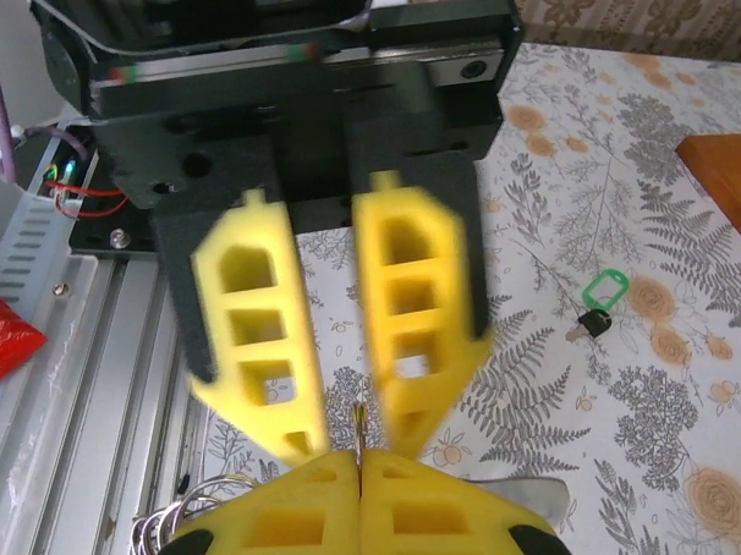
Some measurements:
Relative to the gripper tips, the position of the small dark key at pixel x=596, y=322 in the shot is higher.
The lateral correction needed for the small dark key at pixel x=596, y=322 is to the right.
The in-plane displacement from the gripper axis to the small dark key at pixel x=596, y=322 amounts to 176 mm to the right and 93 mm down.
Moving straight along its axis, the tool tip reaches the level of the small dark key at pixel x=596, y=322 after 230 mm.
